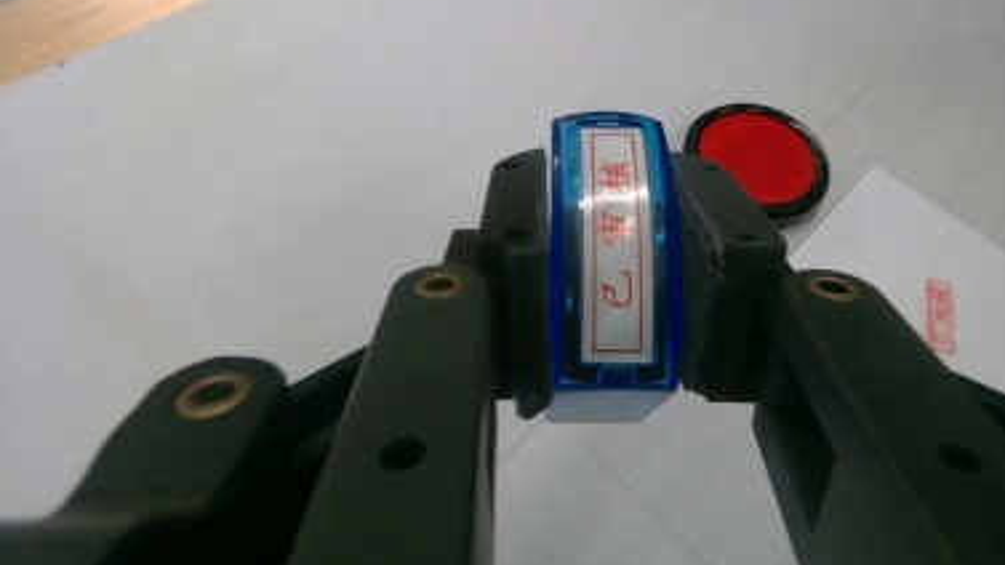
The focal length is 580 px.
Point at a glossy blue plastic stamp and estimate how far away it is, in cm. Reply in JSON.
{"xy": [614, 222], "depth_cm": 10.1}
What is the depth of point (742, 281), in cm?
8.7
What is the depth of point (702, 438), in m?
0.212
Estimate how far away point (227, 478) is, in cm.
5.2
